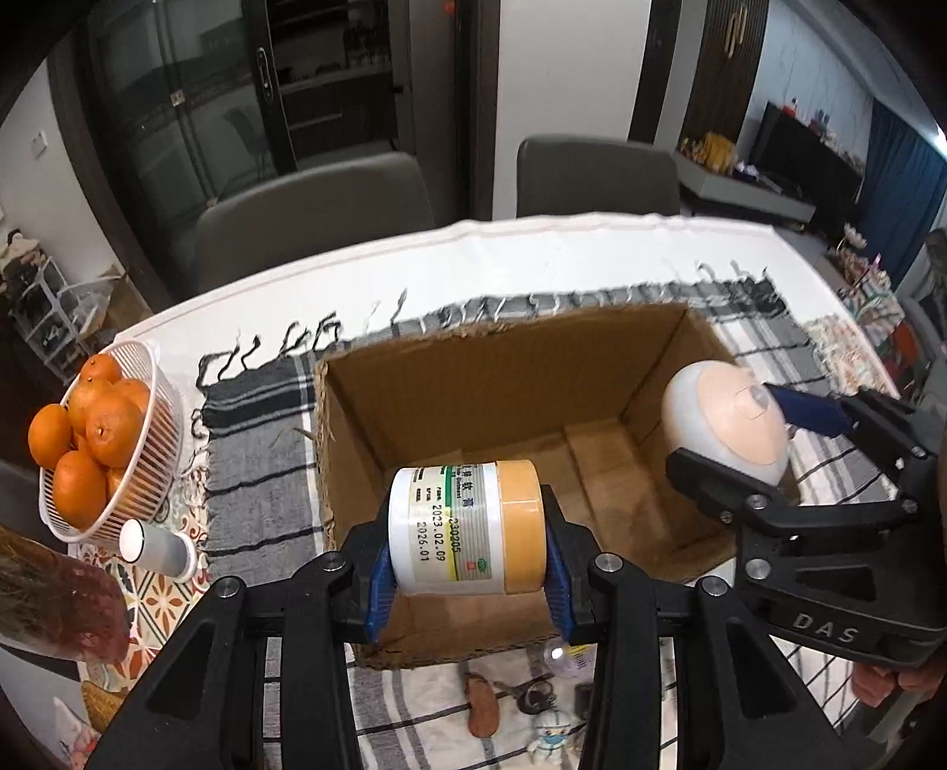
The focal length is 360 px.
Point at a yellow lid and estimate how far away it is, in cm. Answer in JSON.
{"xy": [523, 527], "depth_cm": 8.7}
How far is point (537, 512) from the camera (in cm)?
8.9
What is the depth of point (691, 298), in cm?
42.5
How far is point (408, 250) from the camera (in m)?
0.462
